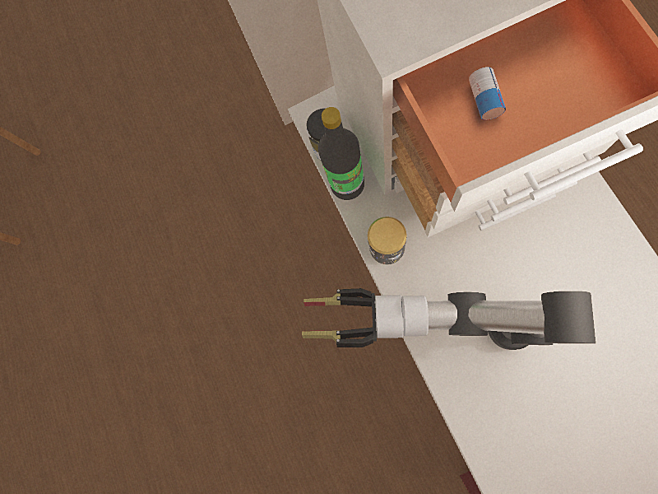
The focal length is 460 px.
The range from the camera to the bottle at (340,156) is 81.0 cm.
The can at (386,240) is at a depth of 86.4 cm.
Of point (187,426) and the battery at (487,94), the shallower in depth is the battery at (487,94).
